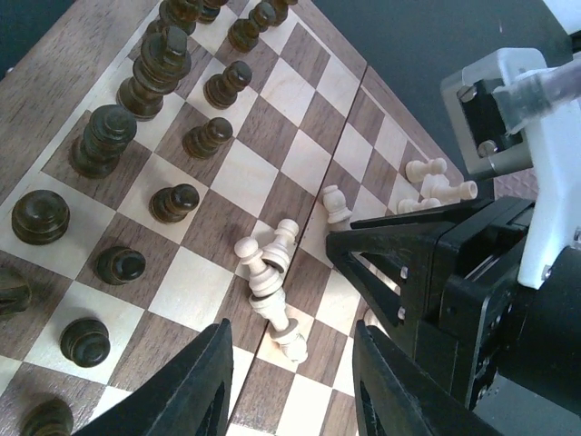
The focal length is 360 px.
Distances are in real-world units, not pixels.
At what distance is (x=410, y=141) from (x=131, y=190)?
0.680 ft

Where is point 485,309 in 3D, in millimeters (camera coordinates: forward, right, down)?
(107, 58, 27)

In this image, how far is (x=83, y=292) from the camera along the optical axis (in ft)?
0.442

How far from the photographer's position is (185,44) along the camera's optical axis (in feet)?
0.371

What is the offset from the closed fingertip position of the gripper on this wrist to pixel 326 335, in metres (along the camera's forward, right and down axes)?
(0.108, 0.019, 0.033)

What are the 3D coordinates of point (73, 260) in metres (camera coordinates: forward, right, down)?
(0.134, -0.083, 0.015)

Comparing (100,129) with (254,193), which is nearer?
(100,129)

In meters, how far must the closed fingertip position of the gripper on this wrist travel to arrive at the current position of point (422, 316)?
0.064

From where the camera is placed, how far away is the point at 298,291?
0.194 meters

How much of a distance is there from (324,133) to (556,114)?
0.422 feet

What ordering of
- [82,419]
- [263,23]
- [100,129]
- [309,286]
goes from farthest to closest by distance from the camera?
[309,286]
[263,23]
[82,419]
[100,129]

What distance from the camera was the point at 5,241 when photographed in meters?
0.123

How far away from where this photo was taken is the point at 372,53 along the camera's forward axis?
29.6cm

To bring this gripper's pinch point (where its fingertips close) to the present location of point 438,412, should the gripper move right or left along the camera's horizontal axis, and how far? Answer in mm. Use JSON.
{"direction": "right", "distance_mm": 21}

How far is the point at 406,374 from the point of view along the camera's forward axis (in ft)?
0.210

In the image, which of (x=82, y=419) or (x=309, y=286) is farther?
(x=309, y=286)

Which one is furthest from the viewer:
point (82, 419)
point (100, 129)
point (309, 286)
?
point (309, 286)

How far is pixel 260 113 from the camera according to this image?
0.628 ft

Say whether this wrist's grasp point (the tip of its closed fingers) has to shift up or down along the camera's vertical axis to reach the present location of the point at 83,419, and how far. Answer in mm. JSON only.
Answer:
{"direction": "down", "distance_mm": 41}

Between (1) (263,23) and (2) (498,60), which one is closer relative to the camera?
(2) (498,60)

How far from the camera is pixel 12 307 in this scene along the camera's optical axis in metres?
0.095

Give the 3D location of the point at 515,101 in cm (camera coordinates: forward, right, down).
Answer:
(10.7, 6.8, -3.6)

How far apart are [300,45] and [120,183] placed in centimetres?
13.5

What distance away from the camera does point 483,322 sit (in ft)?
0.359

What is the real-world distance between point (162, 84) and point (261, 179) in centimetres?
7.4

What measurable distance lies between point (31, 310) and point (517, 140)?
176 millimetres

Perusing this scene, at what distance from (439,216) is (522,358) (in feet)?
0.234
